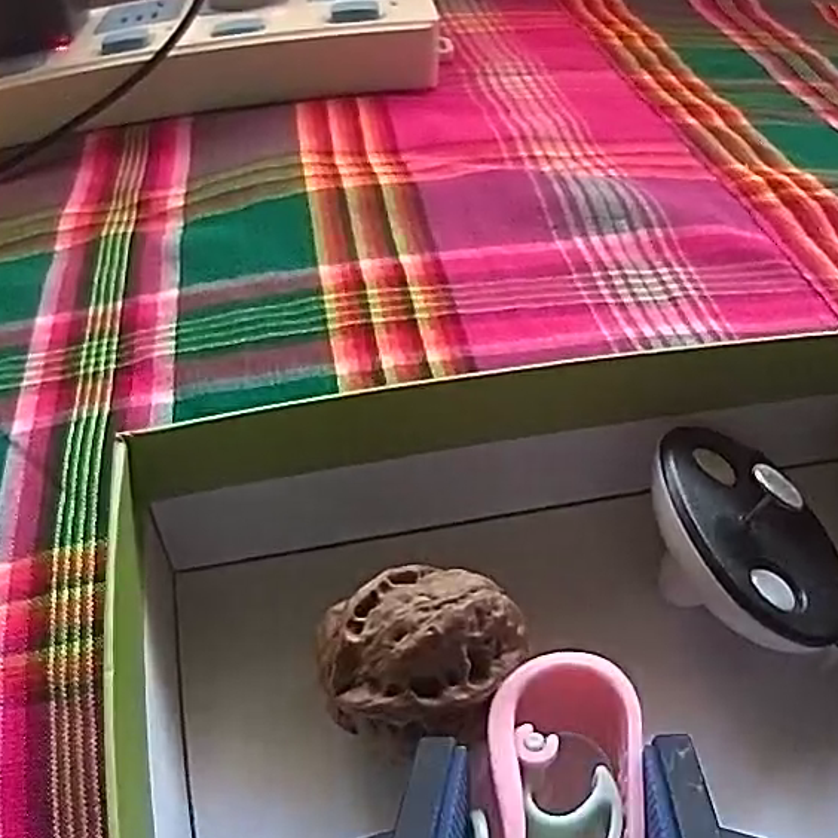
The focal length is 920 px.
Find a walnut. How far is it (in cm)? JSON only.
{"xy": [421, 645], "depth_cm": 12.1}
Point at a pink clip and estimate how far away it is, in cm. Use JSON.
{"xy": [562, 691], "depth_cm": 12.8}
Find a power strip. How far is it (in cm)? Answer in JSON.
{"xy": [364, 27], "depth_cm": 27.3}
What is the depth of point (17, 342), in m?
0.195
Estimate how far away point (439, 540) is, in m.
0.164
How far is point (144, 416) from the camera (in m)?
0.180
